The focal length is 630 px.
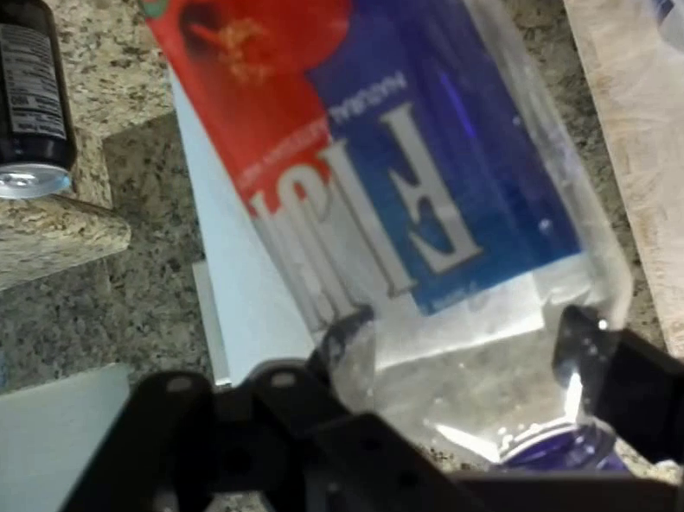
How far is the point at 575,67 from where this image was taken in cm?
49.8

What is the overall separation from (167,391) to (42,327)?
577 millimetres

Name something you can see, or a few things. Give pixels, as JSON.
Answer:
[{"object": "clear bottle", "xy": [389, 156]}]

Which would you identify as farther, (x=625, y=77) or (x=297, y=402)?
(x=625, y=77)

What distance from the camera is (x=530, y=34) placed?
1.681 feet

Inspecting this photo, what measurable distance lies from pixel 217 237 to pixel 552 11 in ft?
1.269

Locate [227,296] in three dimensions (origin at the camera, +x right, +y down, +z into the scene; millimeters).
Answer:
(-44, 16, 244)

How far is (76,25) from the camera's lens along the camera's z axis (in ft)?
1.484

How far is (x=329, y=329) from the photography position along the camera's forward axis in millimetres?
131

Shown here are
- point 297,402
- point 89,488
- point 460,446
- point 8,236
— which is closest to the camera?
point 89,488

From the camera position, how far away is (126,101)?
0.570m

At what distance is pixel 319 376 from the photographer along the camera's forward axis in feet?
0.403

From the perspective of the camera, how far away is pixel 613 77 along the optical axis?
43.3 centimetres

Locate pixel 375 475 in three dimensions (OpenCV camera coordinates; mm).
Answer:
(5, 30, 87)

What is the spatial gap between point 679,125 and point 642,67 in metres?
0.046

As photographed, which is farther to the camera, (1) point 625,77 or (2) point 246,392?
(1) point 625,77

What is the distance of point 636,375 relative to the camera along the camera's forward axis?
12.7 cm

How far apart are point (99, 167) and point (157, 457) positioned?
0.561 meters
